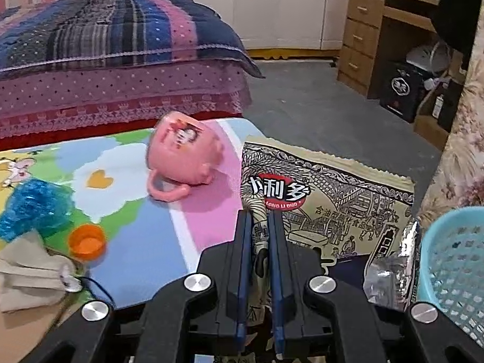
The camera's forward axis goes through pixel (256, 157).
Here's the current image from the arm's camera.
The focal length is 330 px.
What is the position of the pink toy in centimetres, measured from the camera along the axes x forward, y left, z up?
(35.0, 7.8, -1.1)
